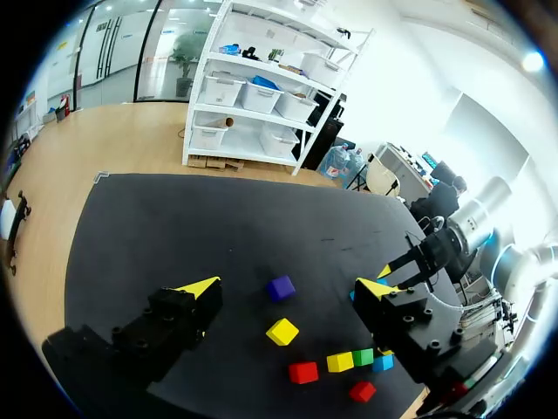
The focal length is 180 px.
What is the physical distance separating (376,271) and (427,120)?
371.1cm

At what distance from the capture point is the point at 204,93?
1.12 meters

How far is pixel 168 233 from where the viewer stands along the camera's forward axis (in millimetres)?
263

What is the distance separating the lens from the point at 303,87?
1.63 metres

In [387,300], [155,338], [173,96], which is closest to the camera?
[155,338]

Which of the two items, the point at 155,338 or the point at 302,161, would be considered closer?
the point at 155,338

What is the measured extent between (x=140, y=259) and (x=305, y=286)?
0.932ft

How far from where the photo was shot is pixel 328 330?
0.26 m

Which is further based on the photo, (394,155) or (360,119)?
(394,155)

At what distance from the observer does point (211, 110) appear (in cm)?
113.9

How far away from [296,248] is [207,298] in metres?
0.28

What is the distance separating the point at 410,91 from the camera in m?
1.98

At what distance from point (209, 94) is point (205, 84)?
203 mm

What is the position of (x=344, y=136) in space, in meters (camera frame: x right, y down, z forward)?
(0.866, -1.155, 2.506)

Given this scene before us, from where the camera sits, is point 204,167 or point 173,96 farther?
point 173,96

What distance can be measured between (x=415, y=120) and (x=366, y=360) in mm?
3659

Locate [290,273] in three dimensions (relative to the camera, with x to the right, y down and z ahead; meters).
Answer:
(0.006, 0.107, 0.316)

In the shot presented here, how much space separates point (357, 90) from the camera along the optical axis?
1970mm

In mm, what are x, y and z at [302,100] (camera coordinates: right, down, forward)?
(123, -935, 1322)

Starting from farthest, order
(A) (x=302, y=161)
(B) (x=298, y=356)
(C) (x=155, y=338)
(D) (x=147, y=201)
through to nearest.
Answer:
(A) (x=302, y=161), (D) (x=147, y=201), (B) (x=298, y=356), (C) (x=155, y=338)

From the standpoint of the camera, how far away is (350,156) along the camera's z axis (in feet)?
6.97

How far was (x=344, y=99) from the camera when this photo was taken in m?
1.70

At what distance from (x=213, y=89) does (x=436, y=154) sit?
12.500 ft
